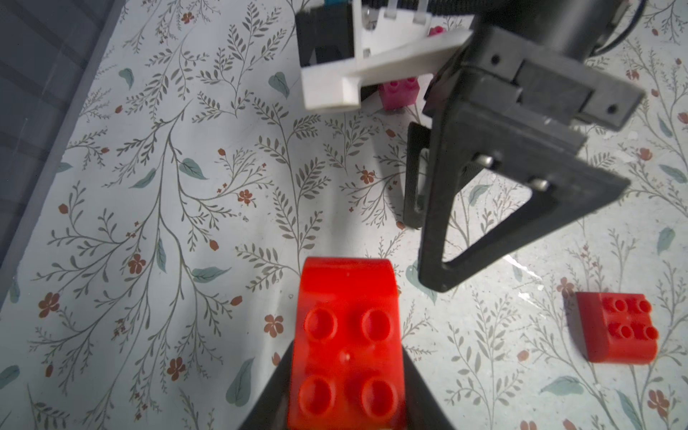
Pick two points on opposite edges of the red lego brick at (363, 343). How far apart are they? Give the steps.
Actual size ≈ 3.1 cm
Edge pixels: (294, 343), (401, 343)
Size in the image = 401 − 294 = 107 px
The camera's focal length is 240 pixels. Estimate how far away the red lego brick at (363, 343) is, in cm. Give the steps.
Distance = focal length × actual size / size in the image = 240 × 3.1 / 107 = 7.0 cm
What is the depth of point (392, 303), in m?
0.074
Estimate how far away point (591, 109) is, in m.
0.084
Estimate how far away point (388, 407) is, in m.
0.064
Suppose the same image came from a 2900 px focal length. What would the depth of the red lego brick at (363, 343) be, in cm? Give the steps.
Distance = focal length × actual size / size in the image = 2900 × 3.1 / 107 = 84.0 cm
